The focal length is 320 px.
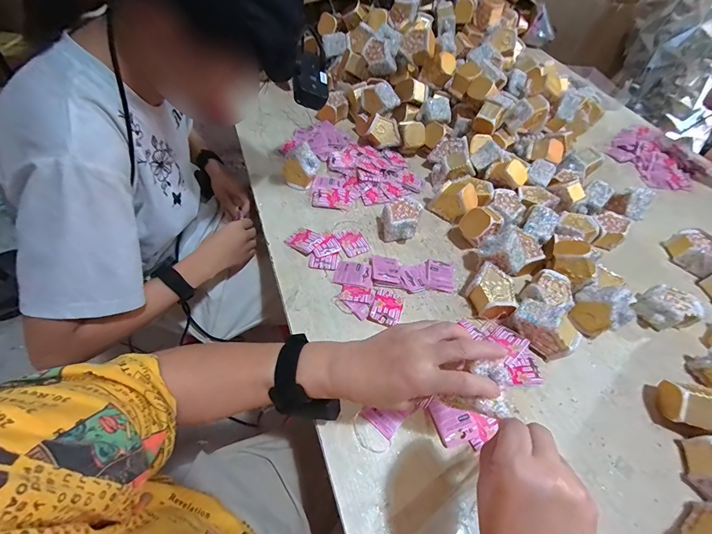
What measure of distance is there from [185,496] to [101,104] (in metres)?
0.463

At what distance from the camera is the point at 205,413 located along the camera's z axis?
0.318 meters

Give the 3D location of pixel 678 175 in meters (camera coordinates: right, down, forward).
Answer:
(0.776, -0.220, 0.778)

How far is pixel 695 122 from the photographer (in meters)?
1.540

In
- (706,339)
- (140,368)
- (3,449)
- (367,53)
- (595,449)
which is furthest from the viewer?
(367,53)

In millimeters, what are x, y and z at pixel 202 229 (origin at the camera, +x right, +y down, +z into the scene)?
(-319, -78, 674)

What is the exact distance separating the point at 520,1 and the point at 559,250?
2.865 feet

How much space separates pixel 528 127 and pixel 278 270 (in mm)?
632

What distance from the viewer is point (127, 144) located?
1.318ft

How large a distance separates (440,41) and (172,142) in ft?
2.110

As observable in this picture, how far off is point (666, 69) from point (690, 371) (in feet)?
5.795

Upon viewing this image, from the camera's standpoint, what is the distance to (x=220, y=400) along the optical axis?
1.049 feet

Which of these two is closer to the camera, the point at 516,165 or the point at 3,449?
the point at 3,449

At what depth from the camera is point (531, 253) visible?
1.810ft

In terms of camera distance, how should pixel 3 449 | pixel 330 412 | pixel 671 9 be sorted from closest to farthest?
1. pixel 3 449
2. pixel 330 412
3. pixel 671 9

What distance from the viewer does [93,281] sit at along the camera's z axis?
420mm

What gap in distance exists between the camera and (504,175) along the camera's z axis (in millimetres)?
629

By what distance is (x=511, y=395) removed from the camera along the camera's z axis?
442 millimetres

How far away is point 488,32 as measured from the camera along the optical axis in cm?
82.2

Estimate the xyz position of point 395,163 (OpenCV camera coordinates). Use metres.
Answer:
(0.086, -0.225, 0.704)

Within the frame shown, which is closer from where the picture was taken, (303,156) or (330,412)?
(330,412)

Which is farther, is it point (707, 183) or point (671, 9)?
point (671, 9)

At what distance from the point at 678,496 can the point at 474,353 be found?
1.175ft
